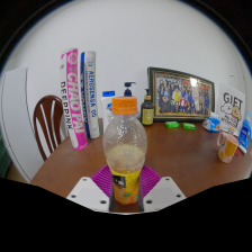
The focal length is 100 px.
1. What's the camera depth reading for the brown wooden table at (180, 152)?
33.3 centimetres
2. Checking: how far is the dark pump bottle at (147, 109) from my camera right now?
51.3 centimetres
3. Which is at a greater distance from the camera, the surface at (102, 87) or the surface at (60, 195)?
the surface at (102, 87)
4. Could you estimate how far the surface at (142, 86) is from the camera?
61.8 centimetres
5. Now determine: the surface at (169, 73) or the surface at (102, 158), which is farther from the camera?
the surface at (169, 73)
